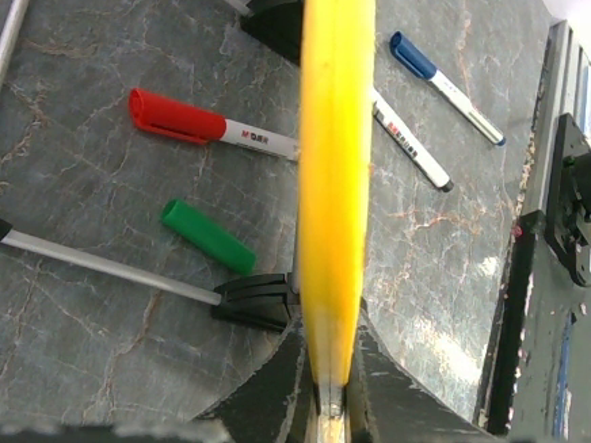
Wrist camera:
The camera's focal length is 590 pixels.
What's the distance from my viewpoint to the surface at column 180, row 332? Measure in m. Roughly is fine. 0.22m
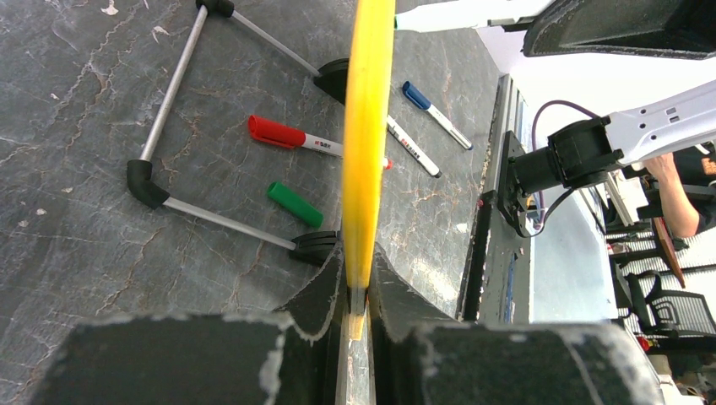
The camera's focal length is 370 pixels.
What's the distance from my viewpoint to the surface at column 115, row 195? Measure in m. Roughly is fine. 0.17m
